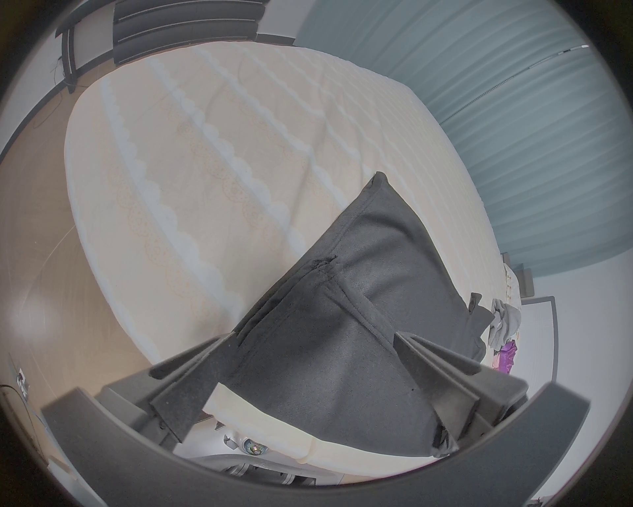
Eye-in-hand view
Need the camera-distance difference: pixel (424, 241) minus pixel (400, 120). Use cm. -13.7 cm.
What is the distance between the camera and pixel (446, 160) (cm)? 51.8 cm.
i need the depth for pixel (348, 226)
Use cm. 18.0 cm.
